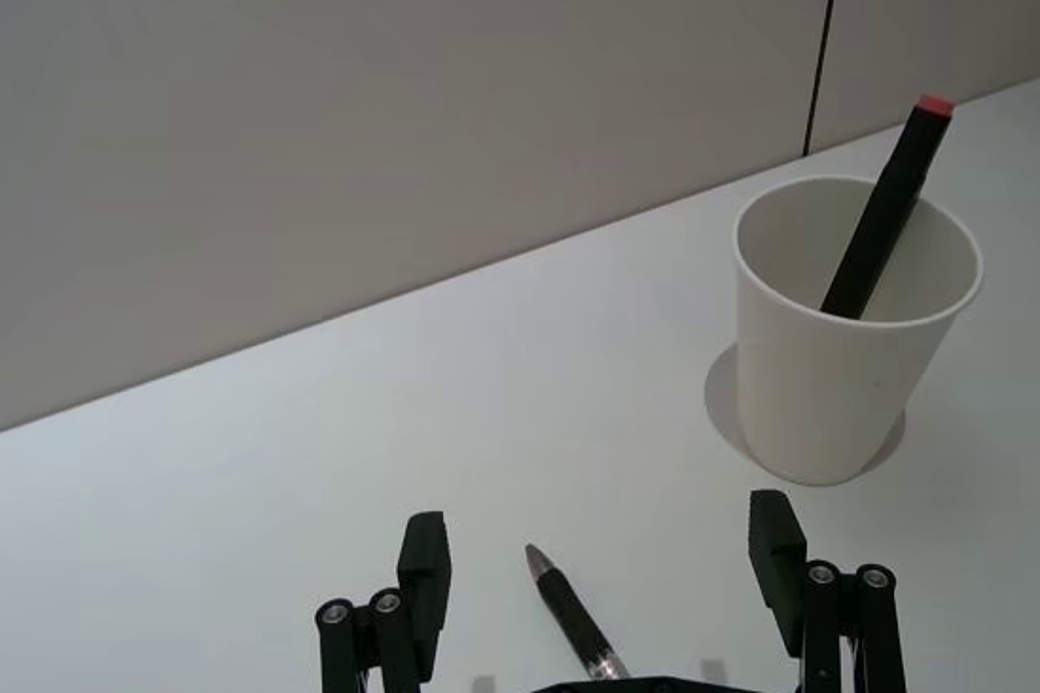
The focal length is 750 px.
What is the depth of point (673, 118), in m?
0.446
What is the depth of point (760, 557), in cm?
17.2
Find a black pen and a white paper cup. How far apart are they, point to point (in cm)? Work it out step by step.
Black pen: pixel (561, 606), depth ≈ 27.7 cm
White paper cup: pixel (826, 383), depth ≈ 26.9 cm
Offset across the image ≈ 12.8 cm
Depth offset = 27.7 − 26.9 = 0.8 cm
Straight-line distance = √(offset across the image² + depth offset²) = √(12.8² + 0.8²) = 12.8 cm
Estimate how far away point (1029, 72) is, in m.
0.587
